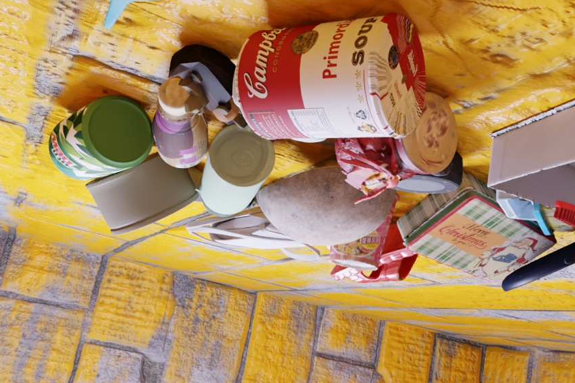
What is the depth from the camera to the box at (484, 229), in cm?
80.2
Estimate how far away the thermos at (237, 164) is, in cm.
81.4
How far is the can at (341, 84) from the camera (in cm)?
46.8
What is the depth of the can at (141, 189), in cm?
82.4
